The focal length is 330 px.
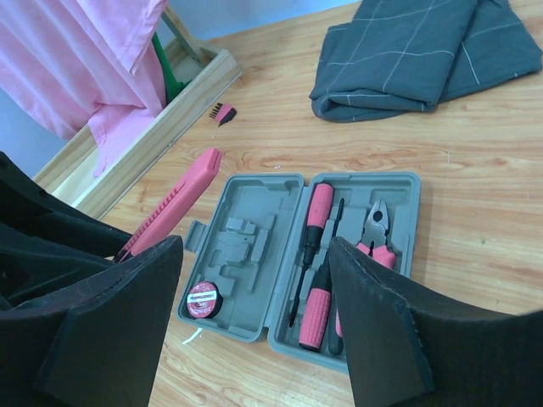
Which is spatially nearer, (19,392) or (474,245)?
(19,392)

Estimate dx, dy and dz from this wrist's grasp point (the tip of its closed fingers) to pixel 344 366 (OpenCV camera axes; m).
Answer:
(0.069, 0.120, 0.127)

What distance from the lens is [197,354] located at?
37.7 cm

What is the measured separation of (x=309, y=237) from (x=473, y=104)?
0.787 ft

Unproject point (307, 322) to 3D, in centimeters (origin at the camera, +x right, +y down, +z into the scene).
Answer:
(3.6, 11.4, 30.9)

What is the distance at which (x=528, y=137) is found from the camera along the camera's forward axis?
324 mm

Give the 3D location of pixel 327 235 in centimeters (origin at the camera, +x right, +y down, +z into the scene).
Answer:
(6.2, 3.6, 35.3)

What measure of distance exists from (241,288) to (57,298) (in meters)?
0.316

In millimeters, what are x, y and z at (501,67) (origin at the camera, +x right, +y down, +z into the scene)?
(257, -149, 362)

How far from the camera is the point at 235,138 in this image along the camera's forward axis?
1.771ft

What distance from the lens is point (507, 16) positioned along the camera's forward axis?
39.0cm

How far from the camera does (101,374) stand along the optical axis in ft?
0.255

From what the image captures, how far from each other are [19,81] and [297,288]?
0.687 metres

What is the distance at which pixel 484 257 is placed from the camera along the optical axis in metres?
0.290

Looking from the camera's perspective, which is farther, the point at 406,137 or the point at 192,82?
the point at 192,82

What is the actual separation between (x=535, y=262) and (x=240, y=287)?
0.284m

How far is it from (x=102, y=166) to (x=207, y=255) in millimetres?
400

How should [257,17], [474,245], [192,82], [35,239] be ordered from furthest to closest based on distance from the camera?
1. [257,17]
2. [192,82]
3. [474,245]
4. [35,239]

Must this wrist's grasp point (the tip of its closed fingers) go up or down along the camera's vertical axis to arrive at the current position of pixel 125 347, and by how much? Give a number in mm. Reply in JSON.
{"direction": "down", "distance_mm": 21}

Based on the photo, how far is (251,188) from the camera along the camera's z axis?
0.457m

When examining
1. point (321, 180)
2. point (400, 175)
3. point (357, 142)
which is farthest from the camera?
point (357, 142)

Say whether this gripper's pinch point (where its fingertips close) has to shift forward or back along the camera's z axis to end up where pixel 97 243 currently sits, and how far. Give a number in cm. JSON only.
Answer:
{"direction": "forward", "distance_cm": 11.5}

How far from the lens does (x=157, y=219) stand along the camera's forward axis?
0.749 feet

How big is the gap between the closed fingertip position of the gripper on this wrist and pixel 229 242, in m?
0.277

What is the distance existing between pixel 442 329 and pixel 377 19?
55.8cm

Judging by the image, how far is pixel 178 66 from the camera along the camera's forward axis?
0.737 meters

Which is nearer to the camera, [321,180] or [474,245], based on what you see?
[474,245]
